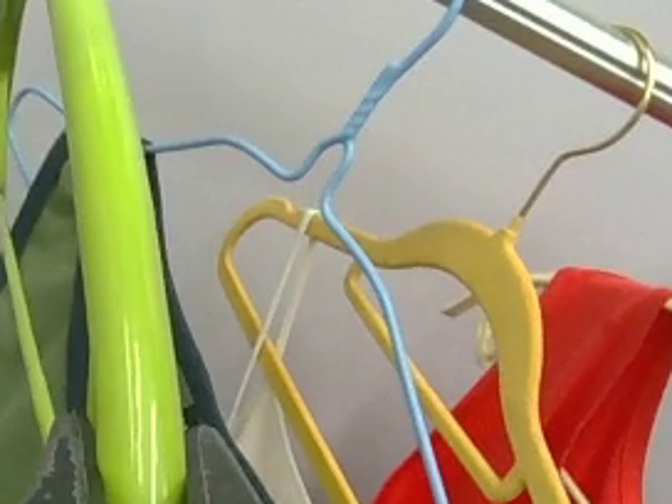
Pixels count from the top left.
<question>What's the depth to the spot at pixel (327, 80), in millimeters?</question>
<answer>633mm</answer>
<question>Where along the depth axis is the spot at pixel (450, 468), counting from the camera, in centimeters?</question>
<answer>53.1cm</answer>
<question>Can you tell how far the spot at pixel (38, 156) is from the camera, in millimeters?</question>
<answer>630mm</answer>
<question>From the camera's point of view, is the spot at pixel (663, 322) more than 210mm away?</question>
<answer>yes</answer>
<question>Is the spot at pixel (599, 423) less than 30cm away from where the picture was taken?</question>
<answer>no</answer>
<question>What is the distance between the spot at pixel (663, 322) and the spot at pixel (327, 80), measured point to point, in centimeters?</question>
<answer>25.9cm</answer>
